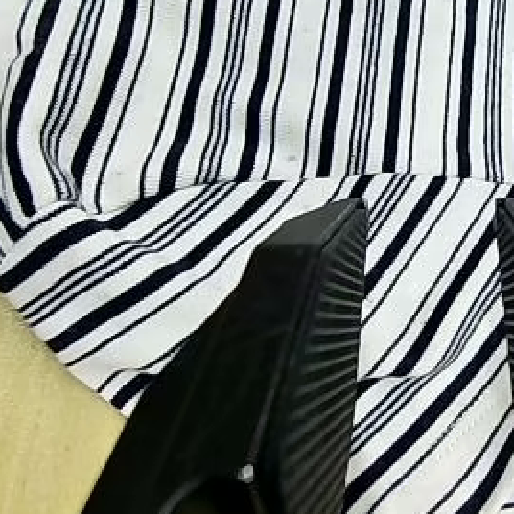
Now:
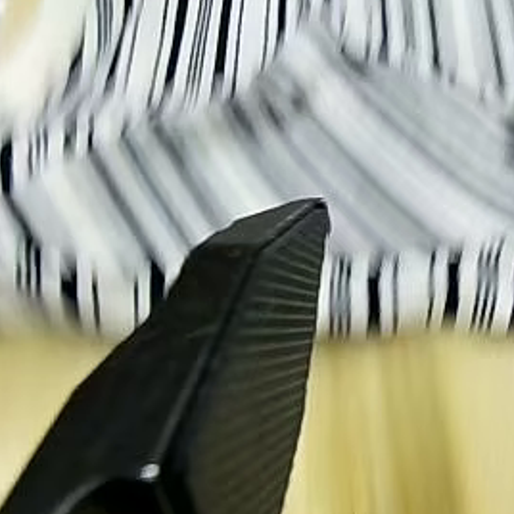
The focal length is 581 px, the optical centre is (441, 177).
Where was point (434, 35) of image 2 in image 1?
out of view
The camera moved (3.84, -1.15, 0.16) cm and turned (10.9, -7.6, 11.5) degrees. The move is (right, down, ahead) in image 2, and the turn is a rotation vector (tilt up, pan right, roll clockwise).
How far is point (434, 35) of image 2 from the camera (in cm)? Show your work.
Same point in image 1: out of view, so can't triangulate
Estimated depth ≈ 19.4 cm
